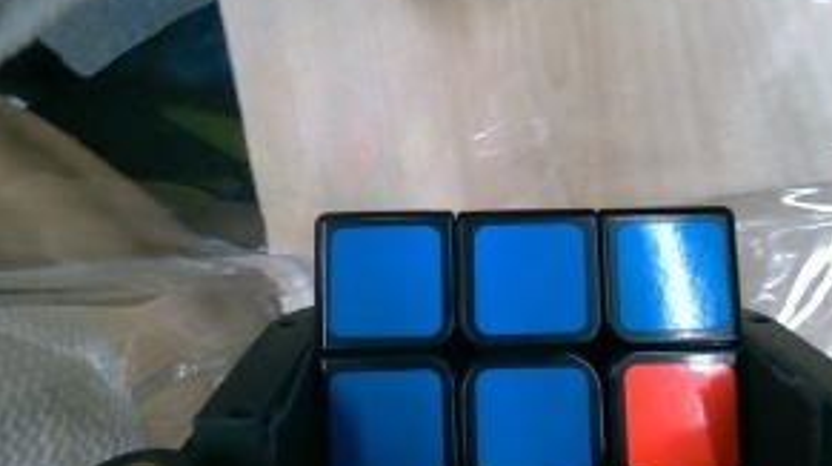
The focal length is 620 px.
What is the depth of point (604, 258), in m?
0.088
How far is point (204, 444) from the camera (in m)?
0.068
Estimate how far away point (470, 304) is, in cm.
8.7
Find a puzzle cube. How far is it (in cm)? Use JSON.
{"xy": [524, 421], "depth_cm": 8.6}
